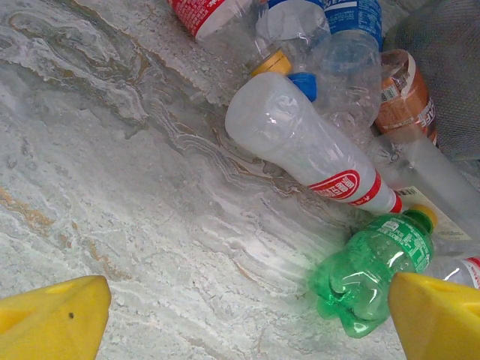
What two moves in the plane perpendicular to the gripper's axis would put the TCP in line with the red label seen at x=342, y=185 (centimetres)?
right 7.5 centimetres / down 3.2 centimetres
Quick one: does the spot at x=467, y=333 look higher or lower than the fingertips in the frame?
lower
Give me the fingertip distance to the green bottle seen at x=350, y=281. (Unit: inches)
6.0 inches
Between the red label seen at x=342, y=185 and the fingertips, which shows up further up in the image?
the red label seen at x=342, y=185
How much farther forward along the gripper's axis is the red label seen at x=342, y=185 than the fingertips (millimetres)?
139 millimetres
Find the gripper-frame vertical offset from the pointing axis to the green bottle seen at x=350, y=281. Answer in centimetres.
down 8.9 centimetres
